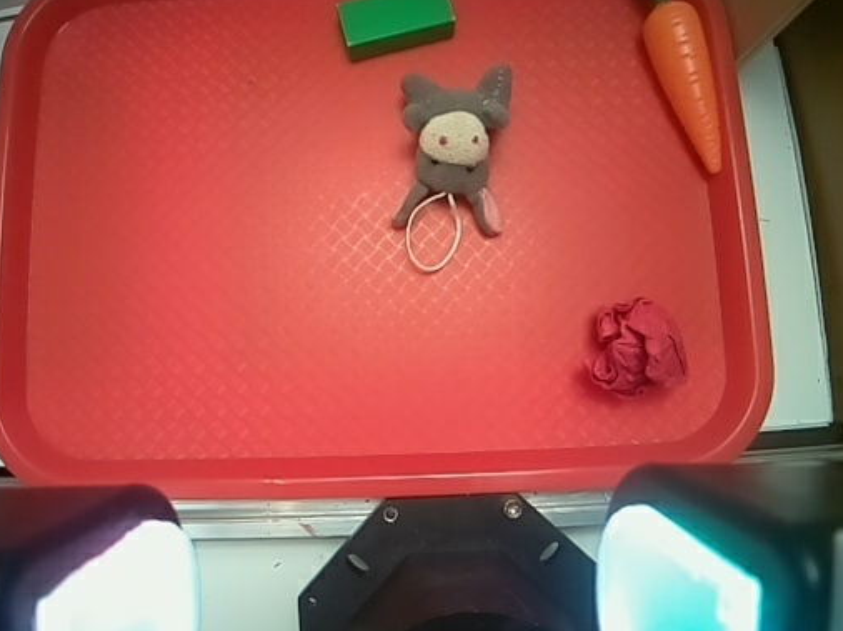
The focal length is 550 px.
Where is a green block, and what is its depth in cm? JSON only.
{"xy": [395, 19], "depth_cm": 29.4}
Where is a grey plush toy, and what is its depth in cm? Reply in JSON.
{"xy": [452, 147], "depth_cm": 26.2}
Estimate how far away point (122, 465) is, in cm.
28.4
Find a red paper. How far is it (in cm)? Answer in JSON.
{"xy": [637, 347], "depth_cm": 24.6}
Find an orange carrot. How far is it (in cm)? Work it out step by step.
Pixel: (683, 64)
Edge pixels: (654, 69), (709, 55)
Apparent span = sqrt((709 - 654)^2 + (69 - 55)^2) = 57 px
True span ≈ 2.8 cm
Depth = focal length * true span / apparent span = 550 * 2.8 / 57 = 27.0 cm
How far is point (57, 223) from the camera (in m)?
0.300
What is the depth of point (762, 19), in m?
0.256
